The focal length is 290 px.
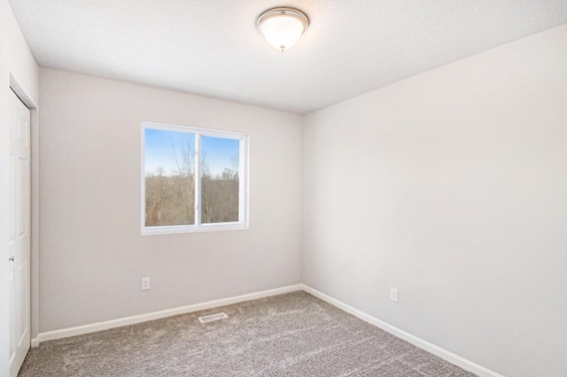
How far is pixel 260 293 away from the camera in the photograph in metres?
3.80

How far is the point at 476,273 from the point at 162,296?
2.97 m

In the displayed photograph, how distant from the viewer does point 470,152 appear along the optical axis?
7.94 feet

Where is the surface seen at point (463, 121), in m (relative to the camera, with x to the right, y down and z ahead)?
(1.45, -0.54, 2.46)

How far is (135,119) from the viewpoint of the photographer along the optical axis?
2.97 meters

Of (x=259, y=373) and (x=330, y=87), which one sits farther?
(x=330, y=87)

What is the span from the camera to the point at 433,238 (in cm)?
264

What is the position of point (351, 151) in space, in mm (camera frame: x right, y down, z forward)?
(781, -428, 3479)

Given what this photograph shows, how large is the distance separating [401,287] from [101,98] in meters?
3.45

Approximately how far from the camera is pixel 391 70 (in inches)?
106

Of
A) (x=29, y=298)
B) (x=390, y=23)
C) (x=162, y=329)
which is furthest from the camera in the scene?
(x=162, y=329)

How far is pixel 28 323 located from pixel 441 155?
150 inches

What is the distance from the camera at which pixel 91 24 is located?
1895mm

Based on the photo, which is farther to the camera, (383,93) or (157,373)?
(383,93)

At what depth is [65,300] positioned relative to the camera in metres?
2.59

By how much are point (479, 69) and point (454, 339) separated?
7.12ft

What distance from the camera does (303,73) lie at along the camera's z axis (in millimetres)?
2751

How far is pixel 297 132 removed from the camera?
164 inches

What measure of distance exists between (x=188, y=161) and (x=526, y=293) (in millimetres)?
3271

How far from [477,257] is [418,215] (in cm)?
58

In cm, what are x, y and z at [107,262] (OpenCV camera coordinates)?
(-175, 73, 280)

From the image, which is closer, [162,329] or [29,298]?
[29,298]

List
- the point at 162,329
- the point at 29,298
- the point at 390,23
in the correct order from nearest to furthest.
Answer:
1. the point at 390,23
2. the point at 29,298
3. the point at 162,329
